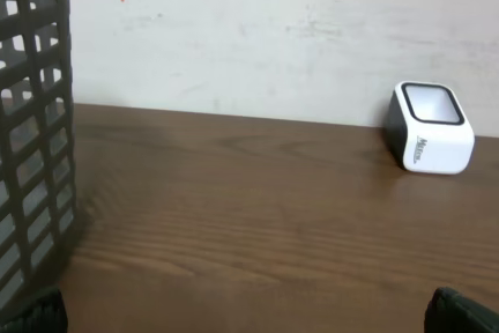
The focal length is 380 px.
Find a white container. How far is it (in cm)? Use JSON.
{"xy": [425, 126], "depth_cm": 47.2}
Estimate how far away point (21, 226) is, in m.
0.229
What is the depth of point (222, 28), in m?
0.552
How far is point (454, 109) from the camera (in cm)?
50.0
